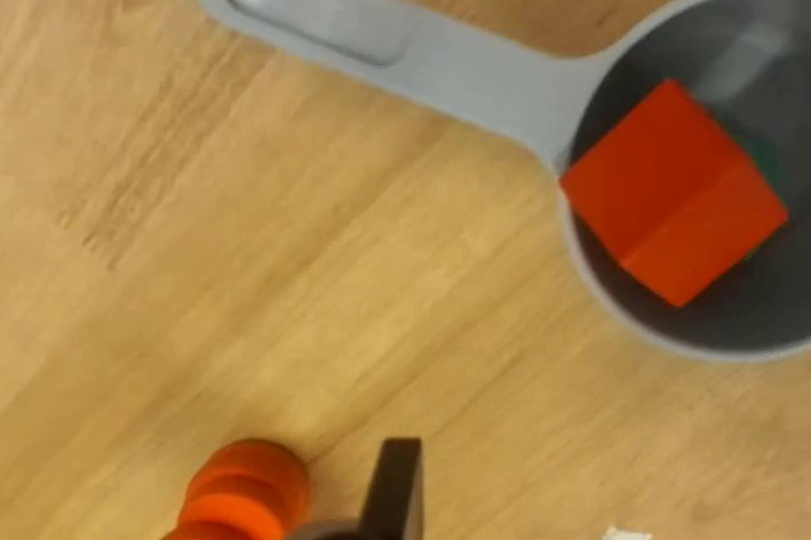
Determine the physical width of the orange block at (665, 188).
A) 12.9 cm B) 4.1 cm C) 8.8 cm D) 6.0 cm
B)
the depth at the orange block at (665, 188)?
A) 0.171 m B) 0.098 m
A)
